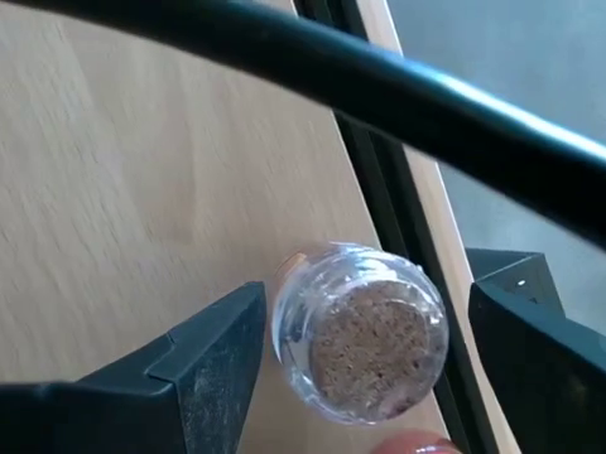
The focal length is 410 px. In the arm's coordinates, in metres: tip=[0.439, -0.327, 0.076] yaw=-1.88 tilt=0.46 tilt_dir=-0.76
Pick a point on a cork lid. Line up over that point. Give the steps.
Cork lid: at (360, 334)
Spot straight below the gripper: (370, 299)
Gap right in the image: about -0.006 m
Gap up in the image: about -0.006 m
Image right, in the arm's axes = (cos(yaw), sin(yaw)) = (cos(-1.88), sin(-1.88)) = (-0.304, -0.953)
Image up, in the arm's axes = (-sin(yaw), cos(yaw)) = (0.953, -0.304)
Move = gap right * image right + gap up * image up = -0.006 * (-0.304, -0.953) + (-0.006) * (0.953, -0.304) = (-0.004, 0.008) m
New position = tip + move = (0.439, -0.327) + (-0.004, 0.008) = (0.435, -0.319) m
Length of the move = sqrt((-0.004)^2 + 0.008^2) = 0.009 m
Lined up before moving (within 0.02 m)? 0.009 < 0.02, so yes
